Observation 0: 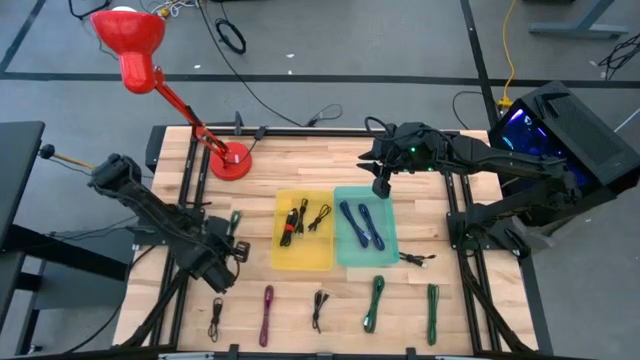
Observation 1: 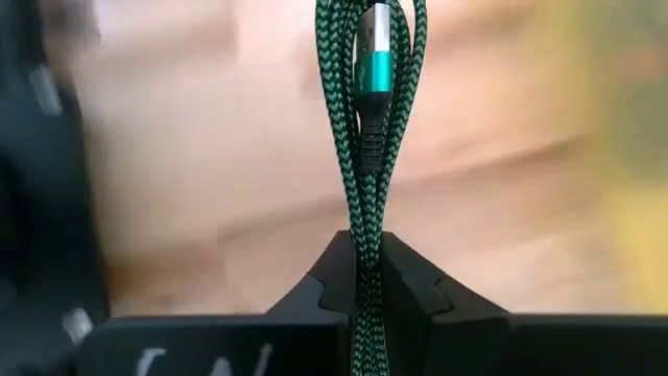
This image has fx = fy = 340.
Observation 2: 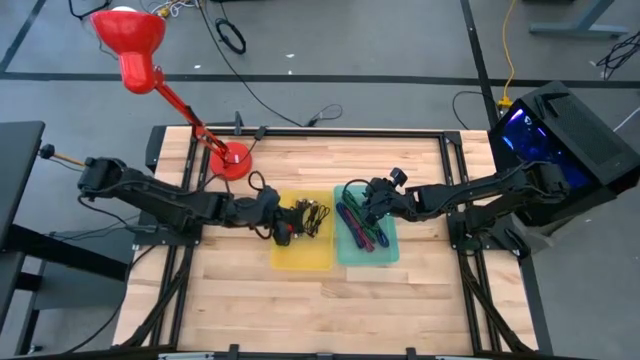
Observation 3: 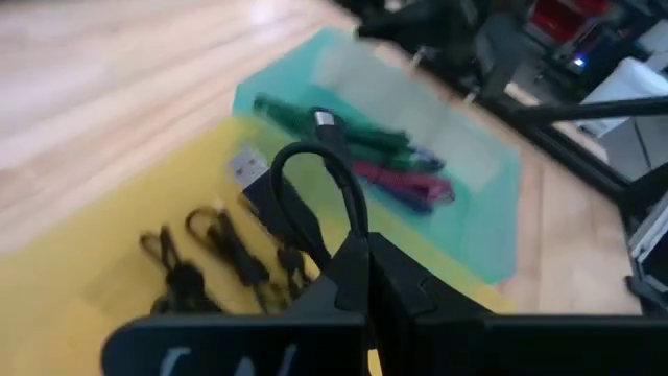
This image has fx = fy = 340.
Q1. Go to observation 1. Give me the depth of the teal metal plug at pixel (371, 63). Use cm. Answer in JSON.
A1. {"answer_cm": 8}

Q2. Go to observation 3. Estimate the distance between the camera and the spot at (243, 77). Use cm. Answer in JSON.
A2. {"answer_cm": 37}

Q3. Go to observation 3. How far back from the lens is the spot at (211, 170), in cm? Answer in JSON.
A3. {"answer_cm": 28}

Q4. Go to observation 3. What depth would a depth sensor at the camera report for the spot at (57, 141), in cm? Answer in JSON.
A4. {"answer_cm": 24}

